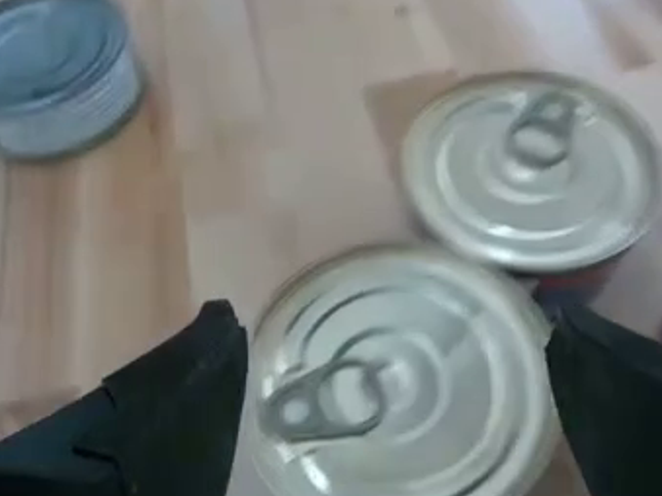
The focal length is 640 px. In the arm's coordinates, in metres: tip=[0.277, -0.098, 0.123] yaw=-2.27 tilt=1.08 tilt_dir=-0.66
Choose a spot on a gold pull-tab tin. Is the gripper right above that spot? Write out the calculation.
Gold pull-tab tin: pixel (399, 387)
Where the gripper would land: (398, 478)
Gap right in the image ≈ 0.001 m
Gap up in the image ≈ 0.023 m
Image right, in the arm's axes = (cos(yaw), sin(yaw)) = (cos(-2.27), sin(-2.27)) = (-0.644, -0.765)
Image up, in the arm's axes = (-sin(yaw), cos(yaw)) = (0.765, -0.644)
Move = gap right * image right + gap up * image up = 0.001 * (-0.644, -0.765) + 0.023 * (0.765, -0.644) = (0.017, -0.016) m
Target = tip + move = (0.277, -0.098) + (0.017, -0.016) = (0.294, -0.114) m
Length of the move = sqrt(0.017^2 + (-0.016)^2) = 0.023 m
Lined up (within 0.02 m)? 0.023 >= 0.02, so no
